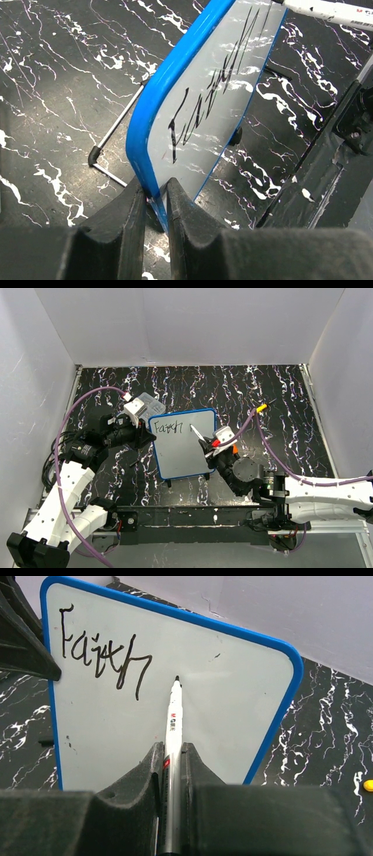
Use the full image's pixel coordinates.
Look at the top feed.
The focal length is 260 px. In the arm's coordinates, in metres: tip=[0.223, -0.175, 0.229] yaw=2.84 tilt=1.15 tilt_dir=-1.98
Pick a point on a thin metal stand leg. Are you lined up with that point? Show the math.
Thin metal stand leg: at (119, 120)
Where the gripper would land if lowered straight down: (155, 180)
Gap right in the picture ≈ -0.005 m
Gap up in the picture ≈ 0.116 m
Picture right, in the arm's axes = (cos(yaw), sin(yaw)) = (cos(2.84), sin(2.84)) = (-0.955, 0.297)
Picture up, in the arm's axes = (-sin(yaw), cos(yaw)) = (-0.297, -0.955)
Move = gap right × picture right + gap up × picture up = -0.005 × (-0.955, 0.297) + 0.116 × (-0.297, -0.955) = (-0.030, -0.112) m
Target = tip + move = (0.223, -0.175) + (-0.030, -0.112) = (0.193, -0.287) m
Distance to move = √((-0.030)² + (-0.112)²) = 0.116 m
Lined up (within 0.02 m)? 0.116 ≥ 0.02, so no
